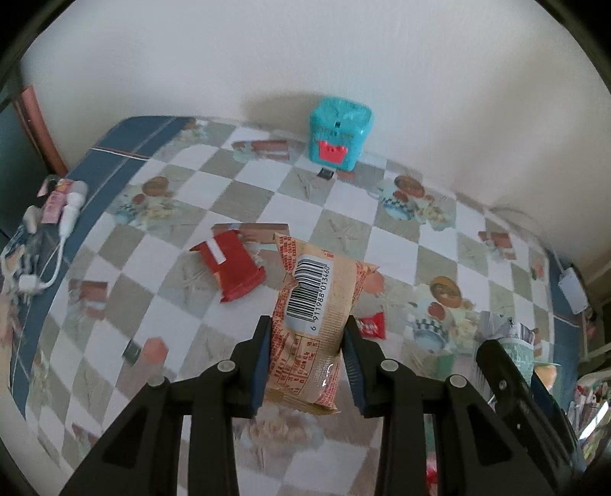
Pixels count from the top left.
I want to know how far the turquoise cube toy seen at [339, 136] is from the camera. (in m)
0.265 m or so.
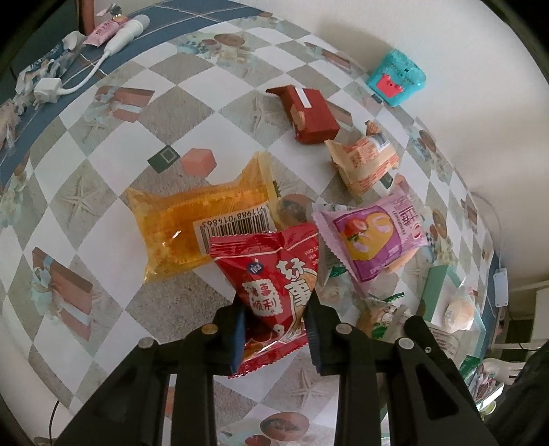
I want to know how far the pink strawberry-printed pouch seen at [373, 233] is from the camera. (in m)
0.126 m or so.
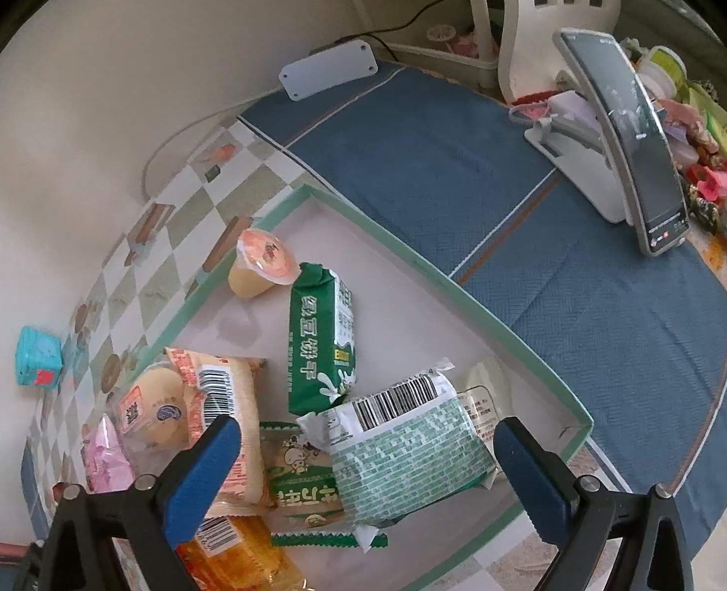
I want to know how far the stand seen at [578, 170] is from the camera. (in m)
0.182 m or so.
